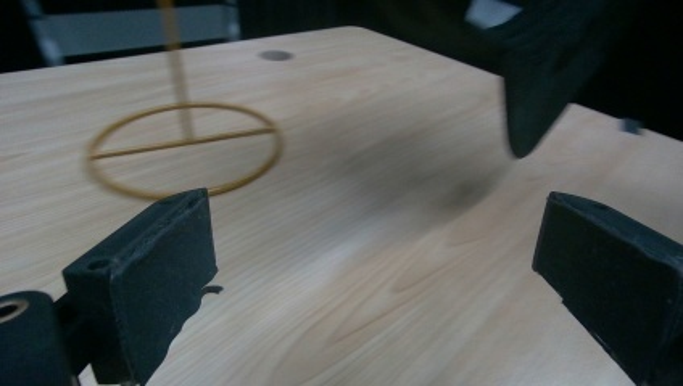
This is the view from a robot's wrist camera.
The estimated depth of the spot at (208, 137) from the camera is 0.322 m.
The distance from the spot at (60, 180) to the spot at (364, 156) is 0.242 m.
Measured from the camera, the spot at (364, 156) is 0.322 m away.
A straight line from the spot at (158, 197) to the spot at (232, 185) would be 0.052 m long.
